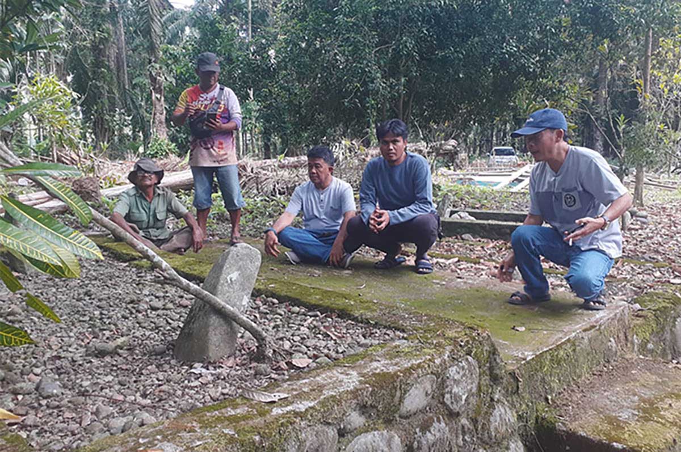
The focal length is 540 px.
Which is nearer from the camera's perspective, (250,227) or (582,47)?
(250,227)

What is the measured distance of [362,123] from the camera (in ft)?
32.9

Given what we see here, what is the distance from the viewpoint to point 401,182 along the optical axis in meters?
4.04

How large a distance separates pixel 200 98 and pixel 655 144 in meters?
6.99

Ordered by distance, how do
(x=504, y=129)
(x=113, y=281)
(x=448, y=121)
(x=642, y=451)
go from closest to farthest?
(x=642, y=451) < (x=113, y=281) < (x=448, y=121) < (x=504, y=129)

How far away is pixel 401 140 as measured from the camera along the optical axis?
12.9ft

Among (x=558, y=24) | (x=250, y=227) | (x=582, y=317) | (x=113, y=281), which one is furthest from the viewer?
(x=558, y=24)

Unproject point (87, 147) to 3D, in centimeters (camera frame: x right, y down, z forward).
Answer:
(-402, -124, 864)

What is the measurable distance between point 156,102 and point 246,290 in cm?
1740

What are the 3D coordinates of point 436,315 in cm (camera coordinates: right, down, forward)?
(46, 43, 259)

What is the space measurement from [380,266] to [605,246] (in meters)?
1.67

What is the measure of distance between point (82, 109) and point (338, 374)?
76.7ft

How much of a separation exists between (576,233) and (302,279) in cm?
187

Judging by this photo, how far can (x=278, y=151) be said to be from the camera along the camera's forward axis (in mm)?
16719

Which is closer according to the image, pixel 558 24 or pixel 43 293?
pixel 43 293

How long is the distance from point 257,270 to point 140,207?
8.38 feet

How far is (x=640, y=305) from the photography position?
346 centimetres

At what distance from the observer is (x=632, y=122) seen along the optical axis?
9195 millimetres

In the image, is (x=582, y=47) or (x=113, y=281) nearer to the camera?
(x=113, y=281)

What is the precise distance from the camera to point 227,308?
208 centimetres

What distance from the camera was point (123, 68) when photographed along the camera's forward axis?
880 inches

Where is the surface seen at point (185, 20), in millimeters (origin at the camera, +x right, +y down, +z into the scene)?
(-7339, -9741, 25734)

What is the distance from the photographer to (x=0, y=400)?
5.82 ft
